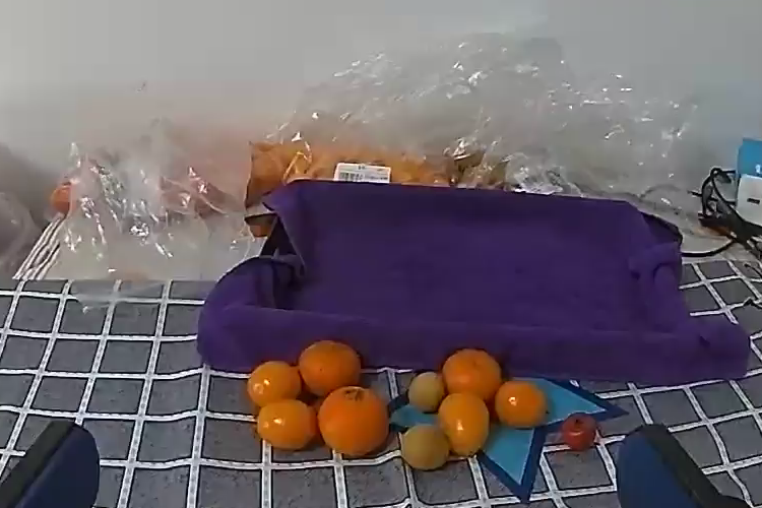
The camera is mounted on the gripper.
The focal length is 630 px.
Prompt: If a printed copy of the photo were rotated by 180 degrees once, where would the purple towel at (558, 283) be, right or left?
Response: left

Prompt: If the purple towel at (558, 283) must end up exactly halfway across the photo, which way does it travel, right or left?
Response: left

